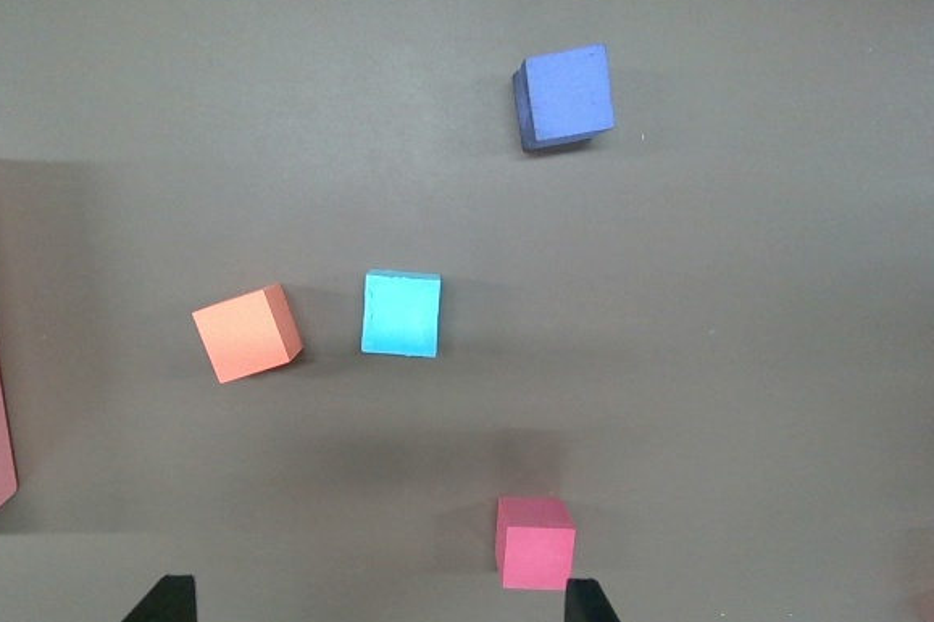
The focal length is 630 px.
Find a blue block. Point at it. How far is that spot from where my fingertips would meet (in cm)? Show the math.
Where the fingertips would meet: pixel (383, 592), depth ~ 16.4 cm
Blue block: pixel (563, 87), depth ~ 44.9 cm
Ahead = object depth - fingertip depth = 44.9 - 16.4 = 28.5 cm
Right of the fingertips ~ 11.2 cm
Down from the fingertips ~ -25.7 cm
Total distance = sqrt(ahead**2 + right**2 + down**2) = sqrt(28.5**2 + 11.2**2 + (-25.7)**2) = 40.0 cm
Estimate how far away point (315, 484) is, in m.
0.58
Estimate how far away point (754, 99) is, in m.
0.51
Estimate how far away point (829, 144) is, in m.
0.52
